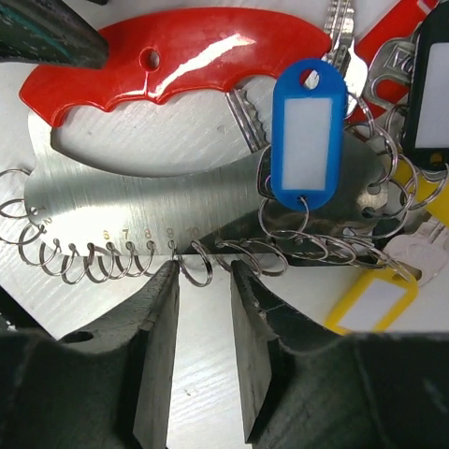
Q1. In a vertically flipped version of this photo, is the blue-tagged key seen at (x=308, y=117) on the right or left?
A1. Right.

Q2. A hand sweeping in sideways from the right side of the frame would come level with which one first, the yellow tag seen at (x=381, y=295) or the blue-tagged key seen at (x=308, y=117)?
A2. The yellow tag.

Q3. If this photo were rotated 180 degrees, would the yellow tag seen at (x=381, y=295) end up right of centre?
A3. No.

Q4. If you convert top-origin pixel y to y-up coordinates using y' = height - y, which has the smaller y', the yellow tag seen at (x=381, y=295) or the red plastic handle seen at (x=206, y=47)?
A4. The yellow tag.

